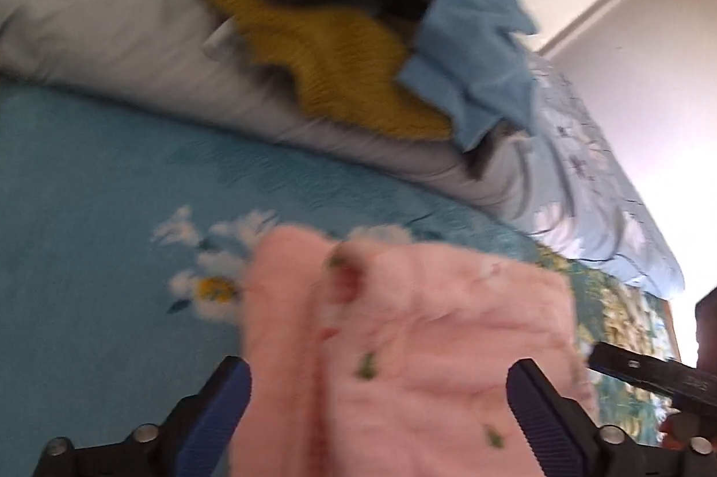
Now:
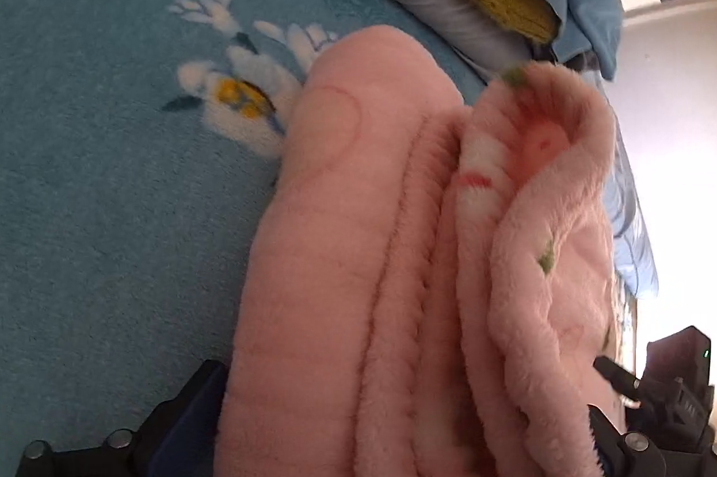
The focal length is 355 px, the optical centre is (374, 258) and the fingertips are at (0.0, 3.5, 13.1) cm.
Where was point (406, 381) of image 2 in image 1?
[309, 451]
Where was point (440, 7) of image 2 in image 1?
[353, 145]
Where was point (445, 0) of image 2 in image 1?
[354, 139]
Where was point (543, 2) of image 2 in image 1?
[430, 107]
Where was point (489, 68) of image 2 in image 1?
[415, 175]
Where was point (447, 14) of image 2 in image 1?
[361, 148]
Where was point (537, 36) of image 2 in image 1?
[439, 137]
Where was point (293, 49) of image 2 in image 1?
[241, 239]
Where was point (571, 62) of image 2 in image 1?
[481, 144]
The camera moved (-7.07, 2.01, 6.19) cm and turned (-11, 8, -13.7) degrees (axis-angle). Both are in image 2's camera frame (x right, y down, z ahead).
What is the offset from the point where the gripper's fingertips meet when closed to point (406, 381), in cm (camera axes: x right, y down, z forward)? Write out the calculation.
Match in image 1: (309, 451)
Lens distortion: too large to triangulate
Depth: about 8.2 cm
Right of the camera: about 0.8 cm
Down from the camera: about 3.0 cm
Offset = (right, down, depth) - fingertips = (0.8, 3.0, 8.2) - (0.0, 3.5, 13.1) = (0.8, -0.5, -4.9) cm
Between the fingers? maybe
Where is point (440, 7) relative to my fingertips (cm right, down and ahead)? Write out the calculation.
Match in image 1: (353, 145)
Lens distortion: too large to triangulate
Depth: about 19.1 cm
Right of the camera: about 4.4 cm
Down from the camera: about -16.8 cm
Offset = (right, down, depth) - fingertips = (4.4, -16.8, 19.1) - (0.0, 3.5, 13.1) = (4.4, -20.3, 6.0) cm
Between the fingers? no
